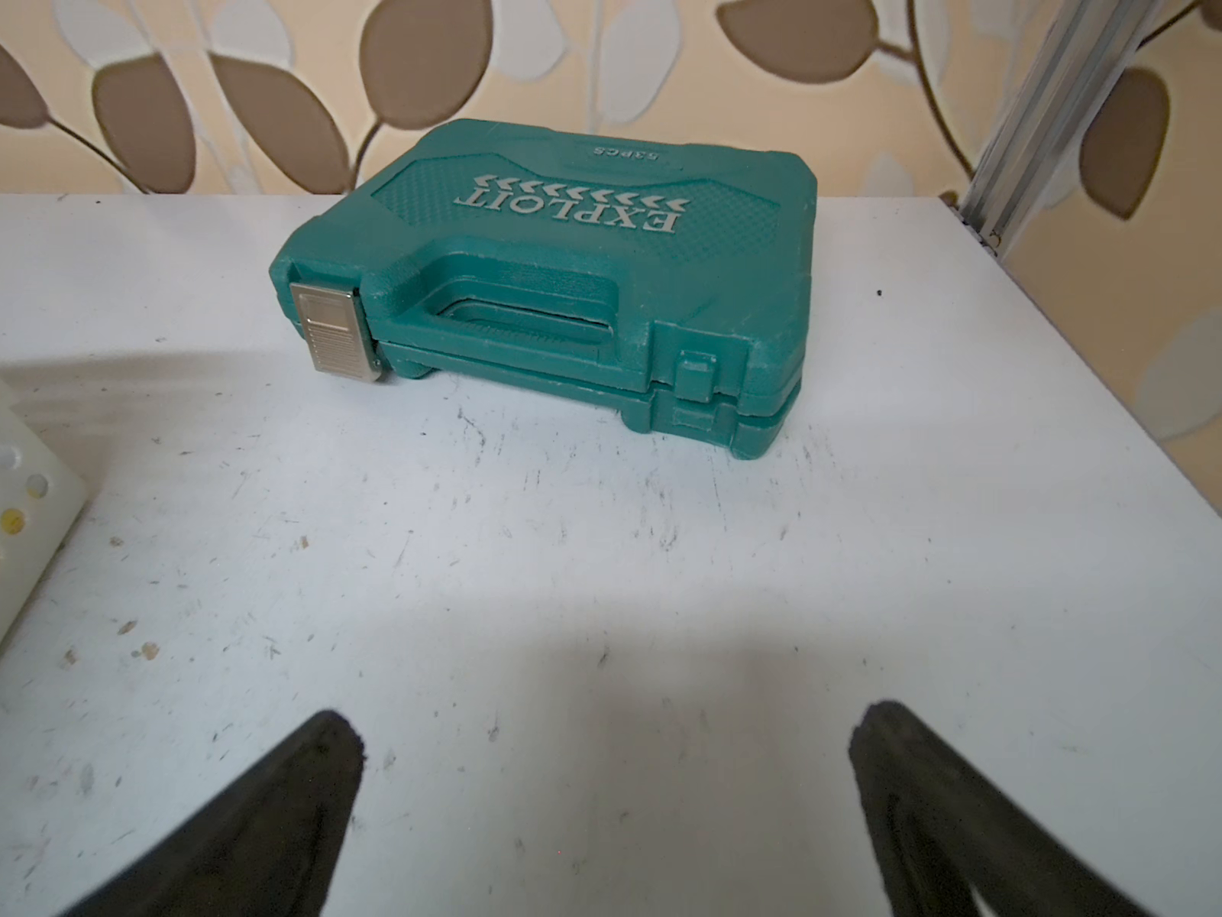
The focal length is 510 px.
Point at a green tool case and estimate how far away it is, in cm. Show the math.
Position in the image: (589, 269)
Endpoints: (278, 254), (808, 310)
Span in pixels = √((808 − 278)² + (310 − 254)²) = 533 px
Actual span ≈ 23.0 cm
Depth = focal length × actual span / span in pixels = 510 × 23.0 / 533 = 22.0 cm
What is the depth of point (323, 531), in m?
0.205
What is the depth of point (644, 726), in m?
0.161
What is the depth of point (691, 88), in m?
0.355
